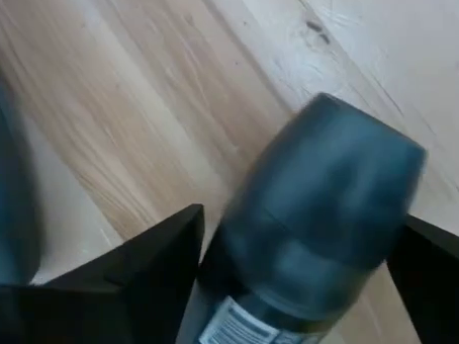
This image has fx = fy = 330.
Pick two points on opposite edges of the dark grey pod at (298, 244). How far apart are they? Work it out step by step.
True size ≈ 4.1 cm
Endpoints: (230, 203), (364, 283)
Apparent size = √((364 − 230)² + (283 − 203)²) = 156 px
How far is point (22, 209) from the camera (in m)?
0.11
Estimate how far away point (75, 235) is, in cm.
12.2
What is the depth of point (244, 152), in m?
0.12
